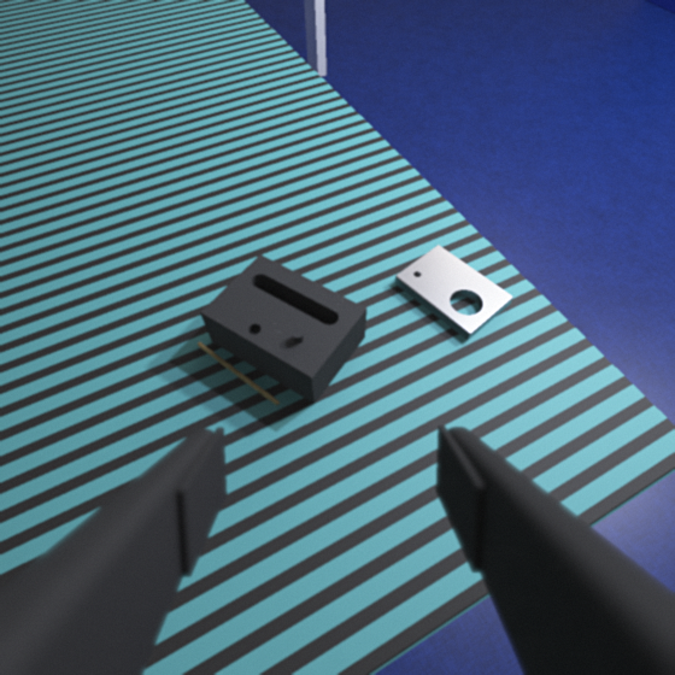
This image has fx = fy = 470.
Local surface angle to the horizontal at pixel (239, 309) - 0 deg
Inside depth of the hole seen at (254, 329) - 0.6 centimetres
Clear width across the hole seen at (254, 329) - 0.9 centimetres
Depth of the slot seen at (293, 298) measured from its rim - 2.2 centimetres
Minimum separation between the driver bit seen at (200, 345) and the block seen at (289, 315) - 0.6 centimetres
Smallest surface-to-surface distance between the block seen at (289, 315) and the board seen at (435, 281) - 5.4 centimetres
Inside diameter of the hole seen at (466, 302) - 2.6 centimetres
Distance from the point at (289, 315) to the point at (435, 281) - 12.4 centimetres
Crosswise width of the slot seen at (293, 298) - 1.3 centimetres
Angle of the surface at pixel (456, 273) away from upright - 90 deg
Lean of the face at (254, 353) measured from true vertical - 0 deg
